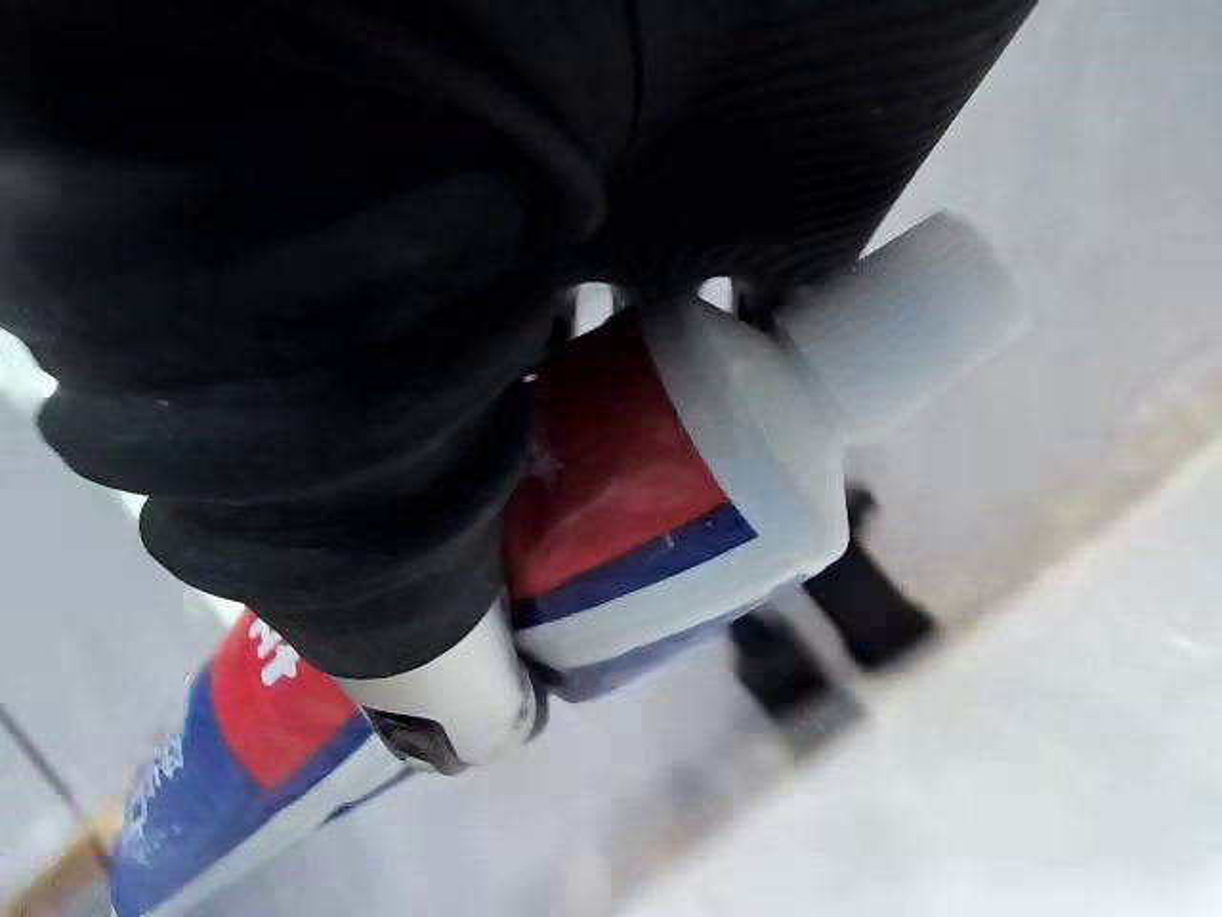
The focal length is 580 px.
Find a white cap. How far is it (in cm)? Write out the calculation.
Location: (898, 325)
Endpoints: (862, 260), (946, 383)
Apparent size = √((946 - 862)² + (383 - 260)²) = 149 px
Physical size ≈ 2.0 cm
Distance = focal length × physical size / apparent size = 580 × 2.0 / 149 = 7.8 cm
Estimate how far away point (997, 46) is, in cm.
6.2
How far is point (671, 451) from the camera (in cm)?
7.3
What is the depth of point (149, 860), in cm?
11.7
